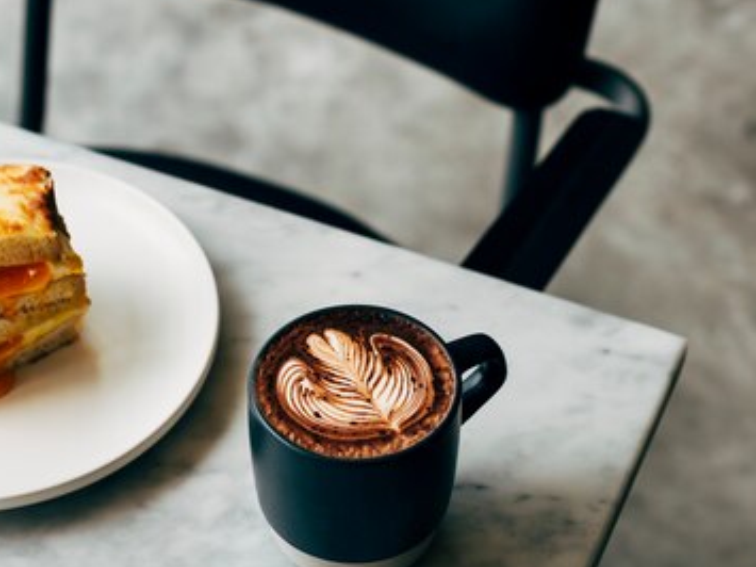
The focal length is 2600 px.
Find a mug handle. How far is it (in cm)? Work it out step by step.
Location: (478, 369)
Edge pixels: (475, 412), (478, 333)
Apparent size = sqrt((478 - 475)^2 + (412 - 333)^2) = 79 px
Real size ≈ 3.4 cm
Distance = focal length * real size / apparent size = 2600 * 3.4 / 79 = 111.9 cm
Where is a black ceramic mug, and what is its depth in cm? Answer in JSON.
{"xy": [363, 435], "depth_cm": 109.9}
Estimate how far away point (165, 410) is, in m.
1.197
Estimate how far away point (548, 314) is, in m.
1.267
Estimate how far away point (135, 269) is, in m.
1.277
